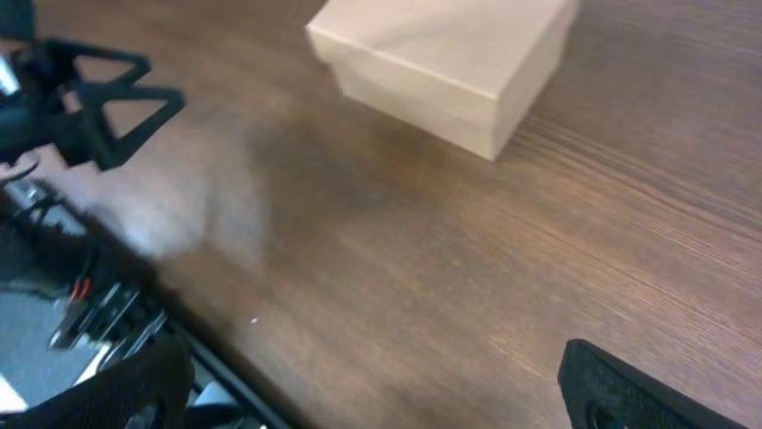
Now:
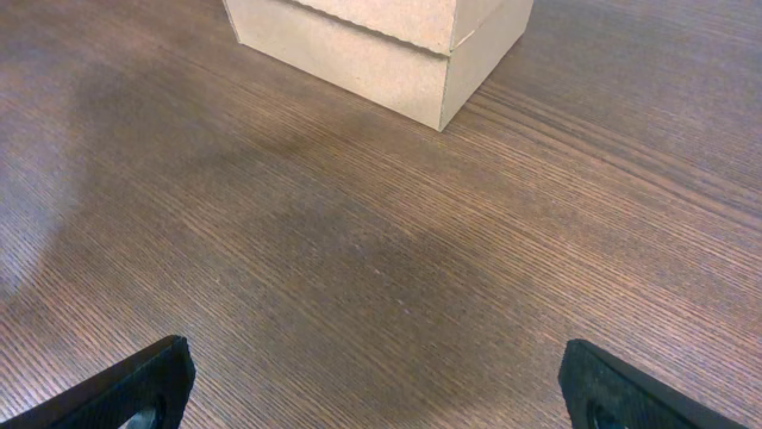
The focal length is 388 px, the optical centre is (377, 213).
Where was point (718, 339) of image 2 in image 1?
[668, 298]
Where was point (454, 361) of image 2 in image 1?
[503, 314]
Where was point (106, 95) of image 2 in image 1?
[266, 148]
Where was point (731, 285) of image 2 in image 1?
[685, 264]
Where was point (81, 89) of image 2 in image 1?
[249, 144]
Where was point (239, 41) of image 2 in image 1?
[345, 94]
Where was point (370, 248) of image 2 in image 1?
[451, 248]
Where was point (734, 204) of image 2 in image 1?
[702, 205]
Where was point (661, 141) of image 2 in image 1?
[657, 157]
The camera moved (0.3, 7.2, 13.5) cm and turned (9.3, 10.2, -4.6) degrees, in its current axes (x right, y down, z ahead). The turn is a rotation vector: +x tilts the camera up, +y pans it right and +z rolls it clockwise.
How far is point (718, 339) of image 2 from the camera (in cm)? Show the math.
In image 1: (668, 298)
Lens distortion: small
With the camera's turn undone = (668, 298) rotated by (-9.3, -10.2, 4.6) degrees = (574, 374)
Disparity in x = 574 - 718 = -144 px
Pixels from centre = 574 - 377 = 197 px
Depth = (focal length × move right - pixels from centre × move ahead) / disparity = (388 × 0.3 - 197 × 13.5) / (-144) = (116.4 - 2659.5) / (-144) = -2543.1 / (-144) = 17.7 cm
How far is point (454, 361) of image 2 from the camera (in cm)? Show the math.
In image 1: (503, 314)
Lens distortion: small
With the camera's turn undone = (503, 314) rotated by (-9.3, -10.2, 4.6) degrees = (424, 387)
Disparity in x = 424 - 454 = -30 px
Pixels from centre = 424 - 377 = 47 px
Depth = (focal length × move right - pixels from centre × move ahead) / disparity = (388 × 0.3 - 47 × 13.5) / (-30) = (116.4 - 634.5) / (-30) = -518.1 / (-30) = 17.3 cm
